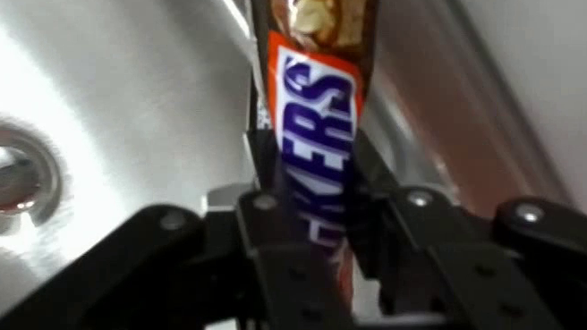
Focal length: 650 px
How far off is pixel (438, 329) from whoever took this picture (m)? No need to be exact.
approx. 0.10 m
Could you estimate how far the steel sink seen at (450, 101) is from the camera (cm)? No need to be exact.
approx. 24 cm
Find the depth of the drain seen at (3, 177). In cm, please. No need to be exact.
approx. 35 cm
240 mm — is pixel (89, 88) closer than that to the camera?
nope
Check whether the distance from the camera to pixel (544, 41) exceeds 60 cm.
nope
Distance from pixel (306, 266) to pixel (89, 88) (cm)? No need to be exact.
approx. 26 cm
